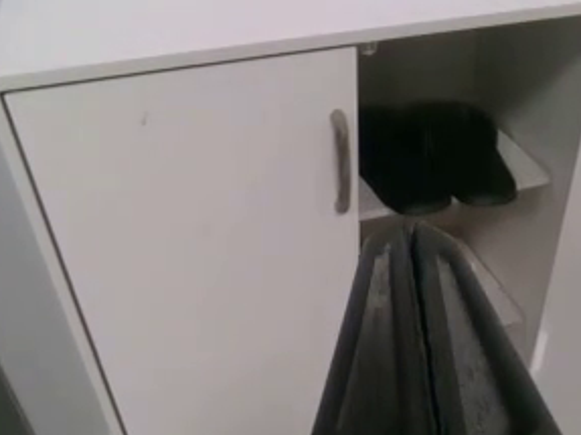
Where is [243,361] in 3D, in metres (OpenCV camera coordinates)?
(-0.044, 0.137, 0.643)

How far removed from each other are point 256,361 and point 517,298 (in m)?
0.350

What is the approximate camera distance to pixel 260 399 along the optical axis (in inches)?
26.78

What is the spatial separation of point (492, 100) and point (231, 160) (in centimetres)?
40.8

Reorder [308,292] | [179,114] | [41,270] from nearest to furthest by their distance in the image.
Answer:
[179,114] → [308,292] → [41,270]

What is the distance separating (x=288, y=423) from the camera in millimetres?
714

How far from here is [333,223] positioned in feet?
1.887

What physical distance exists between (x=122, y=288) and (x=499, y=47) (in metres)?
0.484

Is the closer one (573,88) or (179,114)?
(179,114)

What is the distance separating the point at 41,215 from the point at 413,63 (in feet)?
1.577

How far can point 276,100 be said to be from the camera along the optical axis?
0.501 meters

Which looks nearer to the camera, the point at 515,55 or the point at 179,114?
the point at 179,114

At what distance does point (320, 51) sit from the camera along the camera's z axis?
48.9 centimetres

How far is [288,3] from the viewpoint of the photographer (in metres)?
0.544

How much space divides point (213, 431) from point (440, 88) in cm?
48.4

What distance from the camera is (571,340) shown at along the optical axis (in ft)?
2.375

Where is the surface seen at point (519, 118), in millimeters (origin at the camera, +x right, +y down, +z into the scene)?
(251, -109, 737)

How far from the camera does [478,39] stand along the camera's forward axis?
80.7cm

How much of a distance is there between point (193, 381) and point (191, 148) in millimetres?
245

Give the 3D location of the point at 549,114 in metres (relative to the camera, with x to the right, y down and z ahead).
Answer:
(0.258, -0.103, 0.667)

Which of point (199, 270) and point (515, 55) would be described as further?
point (515, 55)

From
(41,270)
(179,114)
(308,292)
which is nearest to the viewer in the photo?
(179,114)

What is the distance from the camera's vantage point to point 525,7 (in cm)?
51.0
